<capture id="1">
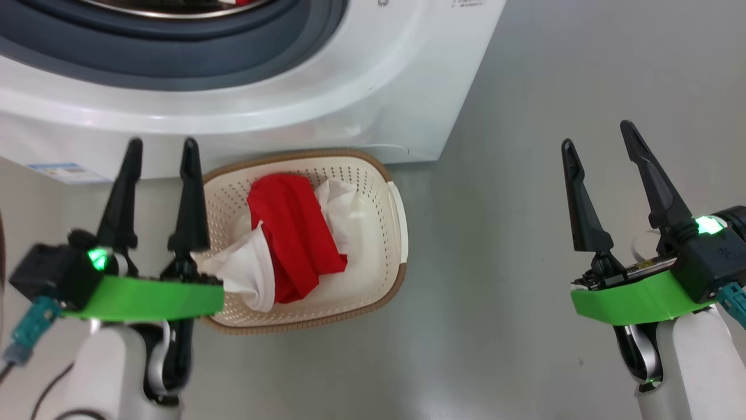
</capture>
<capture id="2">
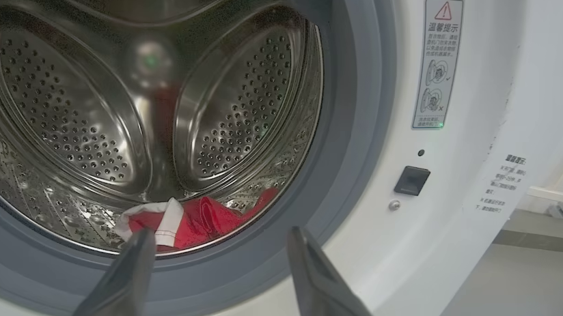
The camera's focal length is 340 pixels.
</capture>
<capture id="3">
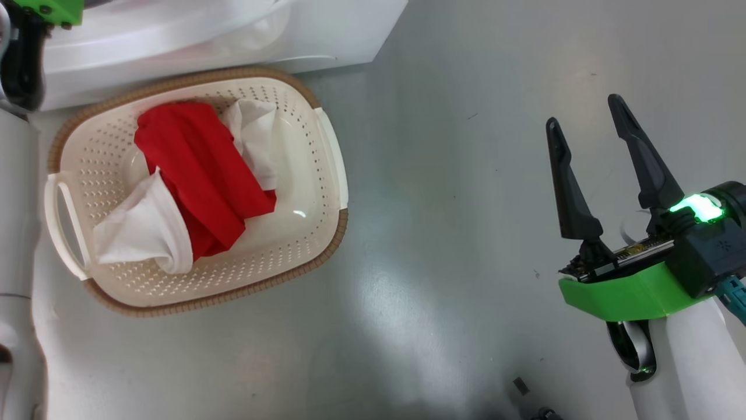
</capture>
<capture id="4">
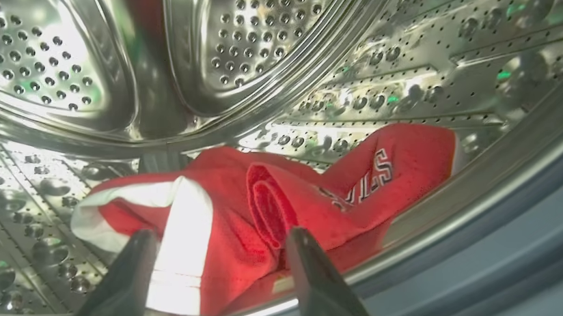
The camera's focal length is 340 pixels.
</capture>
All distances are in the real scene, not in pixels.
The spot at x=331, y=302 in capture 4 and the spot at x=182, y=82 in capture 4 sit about 12.3 in from each other.
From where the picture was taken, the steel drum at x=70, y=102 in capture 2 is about 19.5 in away.
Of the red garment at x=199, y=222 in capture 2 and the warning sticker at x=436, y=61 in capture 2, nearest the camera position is the warning sticker.
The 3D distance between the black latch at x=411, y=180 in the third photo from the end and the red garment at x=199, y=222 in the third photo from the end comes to 8.4 in.
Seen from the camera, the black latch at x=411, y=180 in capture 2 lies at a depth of 10.6 in.
